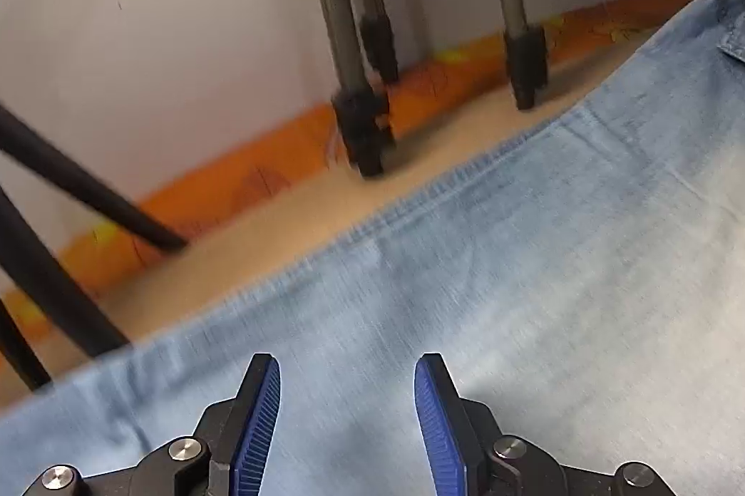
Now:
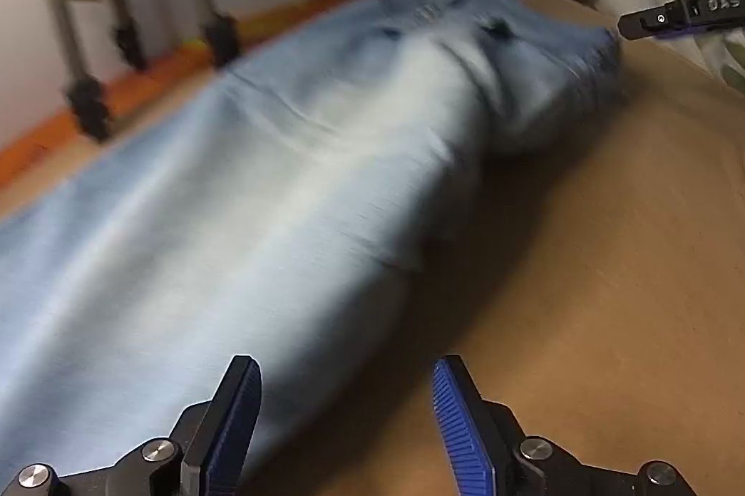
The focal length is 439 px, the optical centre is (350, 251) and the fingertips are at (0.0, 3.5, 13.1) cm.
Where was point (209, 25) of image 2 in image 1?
[511, 34]
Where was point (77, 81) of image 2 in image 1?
[346, 90]
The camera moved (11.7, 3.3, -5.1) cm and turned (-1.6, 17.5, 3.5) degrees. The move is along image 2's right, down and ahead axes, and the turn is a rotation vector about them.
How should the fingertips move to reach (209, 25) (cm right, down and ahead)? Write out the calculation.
Match in image 1: (511, 34)
Lens distortion: too large to triangulate
Depth ≈ 26.3 cm
Right of the camera ≈ -9.7 cm
Down from the camera ≈ -15.6 cm
Offset = (right, down, depth) - fingertips = (-9.7, -15.6, 26.3) - (0.0, 3.5, 13.1) = (-9.7, -19.1, 13.2) cm
Would the fingertips close on that exact spot? no
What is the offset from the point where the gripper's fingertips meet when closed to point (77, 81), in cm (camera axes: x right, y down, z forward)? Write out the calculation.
Match in image 1: (346, 90)
Lens distortion: too large to triangulate
Depth ≈ 22.5 cm
Right of the camera ≈ -17.4 cm
Down from the camera ≈ -10.8 cm
Offset = (right, down, depth) - fingertips = (-17.4, -10.8, 22.5) - (0.0, 3.5, 13.1) = (-17.4, -14.3, 9.4) cm
Would the fingertips close on that exact spot? no
